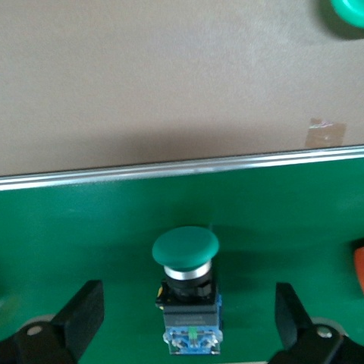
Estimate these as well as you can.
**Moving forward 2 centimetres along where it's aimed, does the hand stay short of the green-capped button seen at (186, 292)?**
no

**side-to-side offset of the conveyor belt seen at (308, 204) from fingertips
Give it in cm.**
right by 7.1 centimetres

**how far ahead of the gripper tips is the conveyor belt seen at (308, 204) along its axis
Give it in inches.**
0.9 inches

